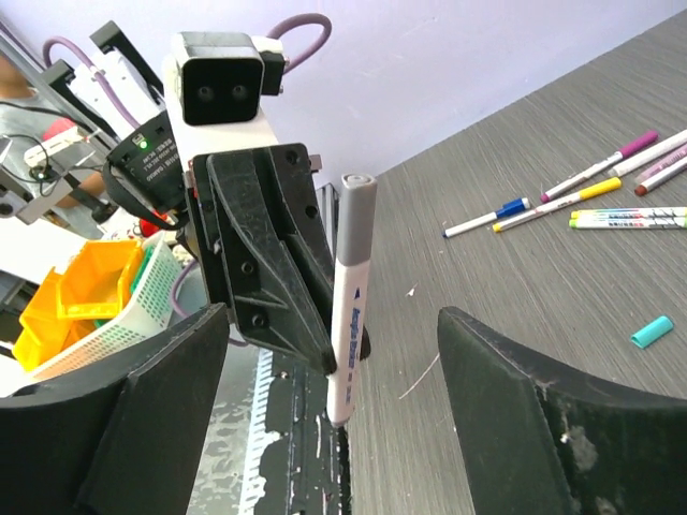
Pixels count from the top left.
Operator: Is the loose teal cap located at (652, 332) farther from the camera than point (217, 188), or is it the other way around? Tell me briefly.
Robot: Farther: the loose teal cap located at (652, 332)
Operator: From where the camera stands, is point (61, 240) or the pen located at (346, 323) closer? Answer in a sentence.
Robot: The pen located at (346, 323) sits closer.
Operator: Estimate how far from the lens point (455, 320) is. Tell me briefly.
Robot: Somewhere near 12.6 cm.
Operator: How far does point (210, 426) lie from the point of view of this shot? Answer in a sentence.
Robot: I'd estimate 56.1 cm.
Operator: Which one is more in the foreground, point (446, 267) or point (252, 329)? Answer in a sentence.
Robot: Point (252, 329) is in front.
Operator: Please compute the straight-line distance between the pen located at (346, 323) and the loose teal cap located at (652, 332). Tell me briefly.
Robot: approx 31.1 cm
Operator: how far away is point (221, 209) from the camera in this shot
Answer in a sentence.
Robot: It's about 21.2 cm away.
